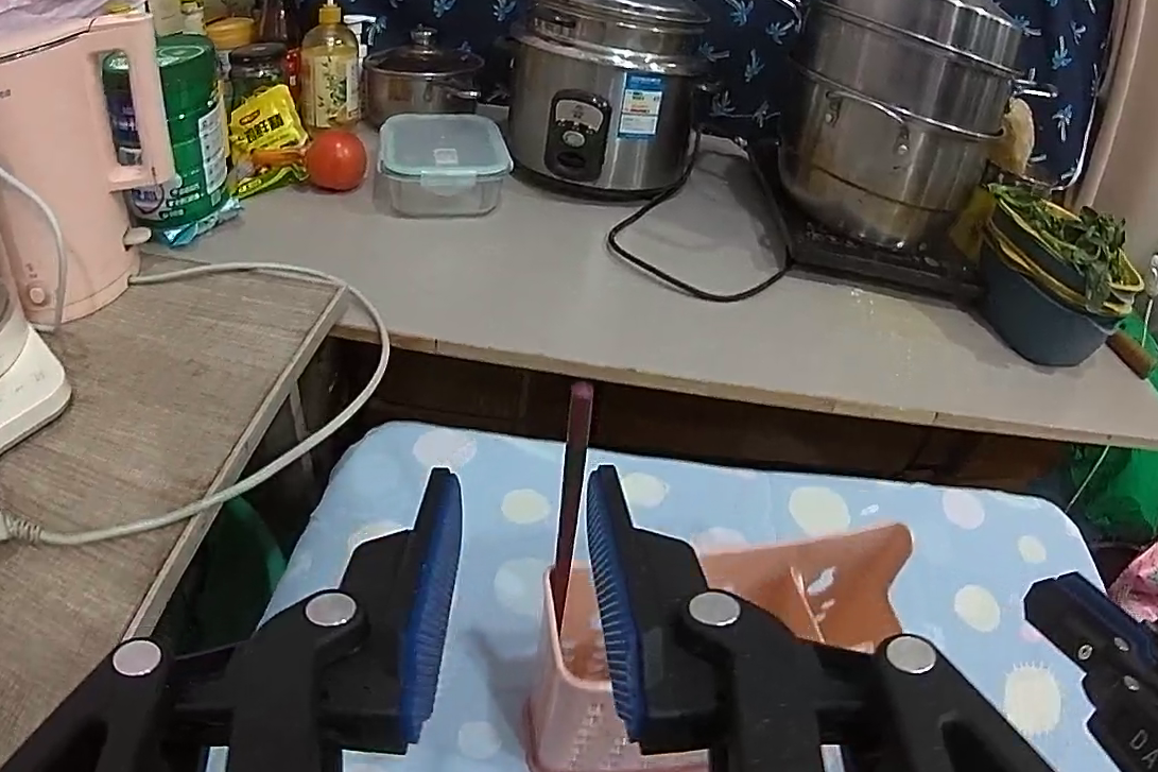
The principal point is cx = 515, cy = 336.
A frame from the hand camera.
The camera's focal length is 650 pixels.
[request] Estimate the offset from the camera to the rice cooker in centimetres, expressed along x forward, y left, z up.
[reply] 72.2, -9.7, 24.1
[request] If the camera's axes are x forward, y left, z up, what are the coordinates of the pink kettle relative to the camera, in centimetres?
[reply] 42.0, 36.7, 12.5
